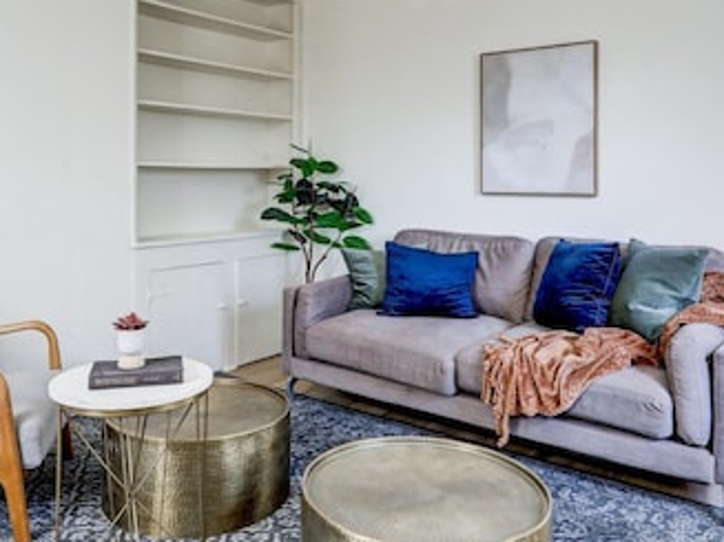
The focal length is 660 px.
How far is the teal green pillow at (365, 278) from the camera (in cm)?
358.0
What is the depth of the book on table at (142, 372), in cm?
204.9
